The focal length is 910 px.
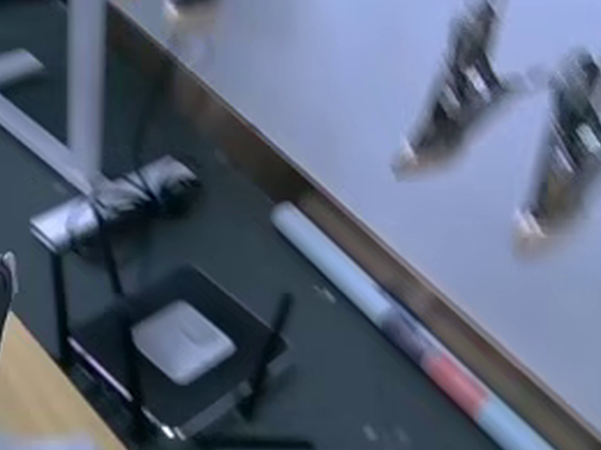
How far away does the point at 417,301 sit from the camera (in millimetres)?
1341

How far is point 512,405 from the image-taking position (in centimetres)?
127.8

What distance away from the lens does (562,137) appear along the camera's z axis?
266 millimetres

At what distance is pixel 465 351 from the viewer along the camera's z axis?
130.9 cm
